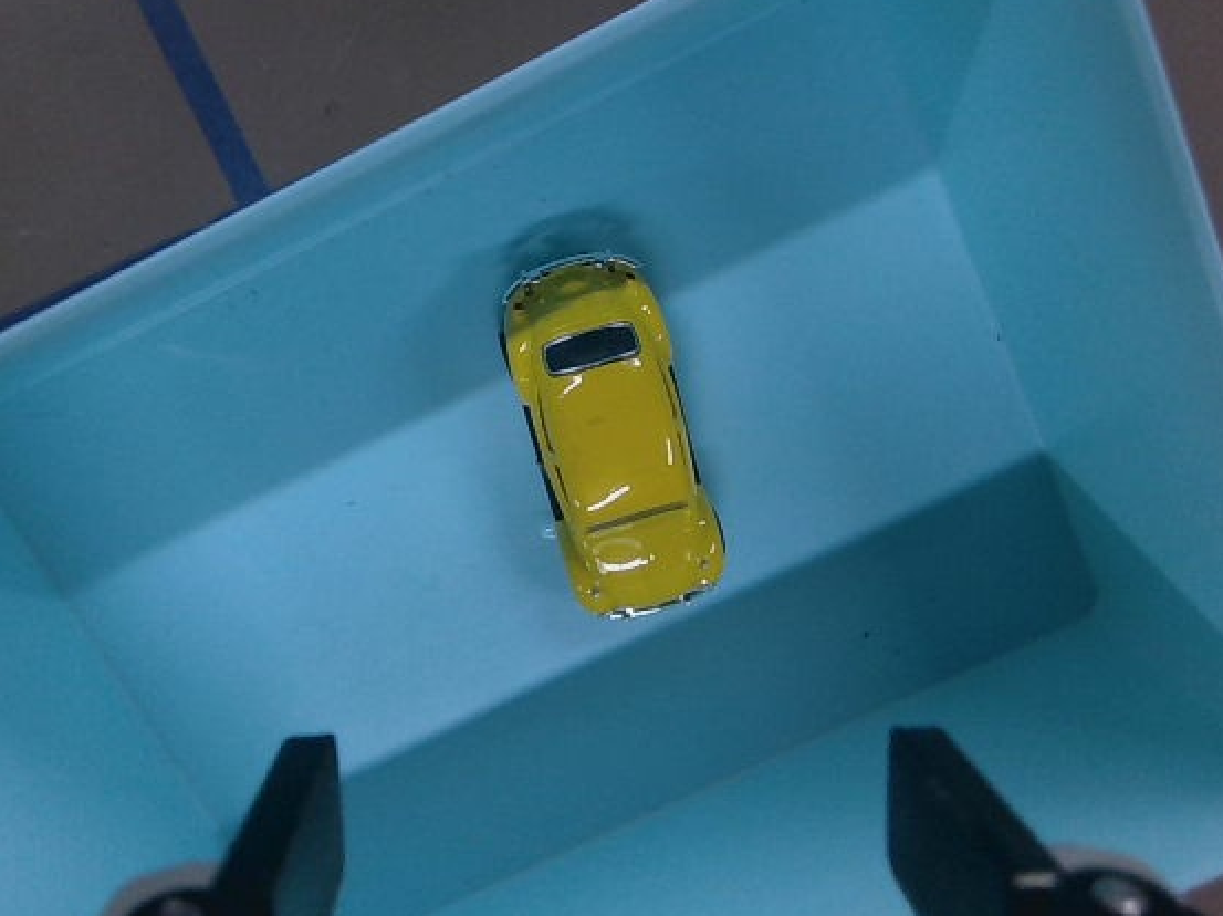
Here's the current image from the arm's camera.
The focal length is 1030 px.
Is the yellow beetle car more than 2.5 centimeters wide, edge to edge?
Yep
If you measured the yellow beetle car with a tape, what would you get along its longest side in cm?
About 10 centimeters
